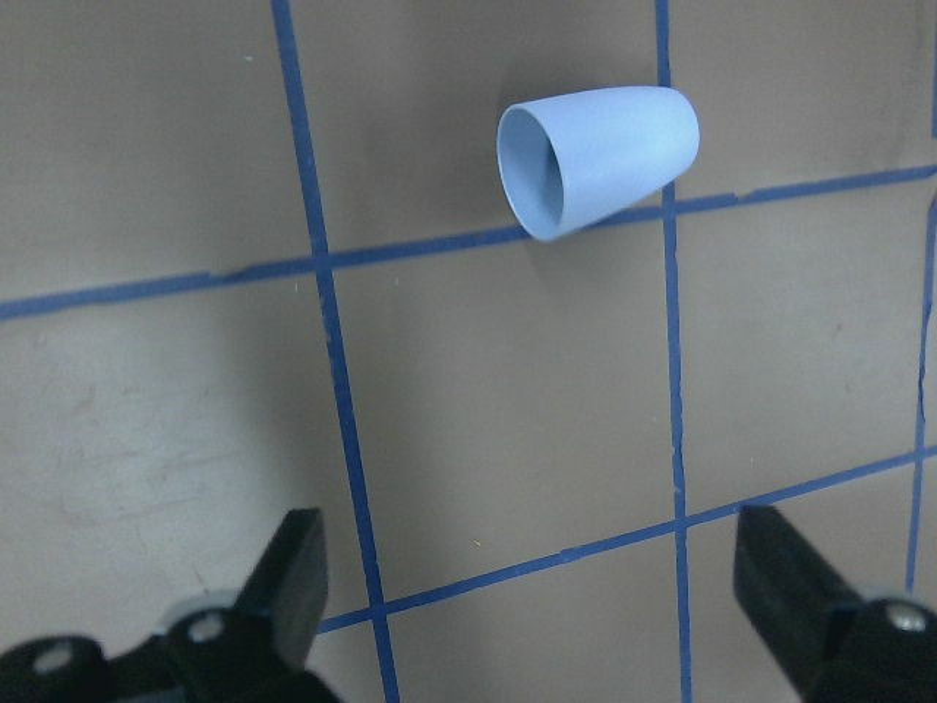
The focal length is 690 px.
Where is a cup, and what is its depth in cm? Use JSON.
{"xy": [580, 154], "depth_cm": 37.6}
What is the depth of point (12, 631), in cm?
40.6
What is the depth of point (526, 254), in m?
0.457
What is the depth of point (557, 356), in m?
0.480
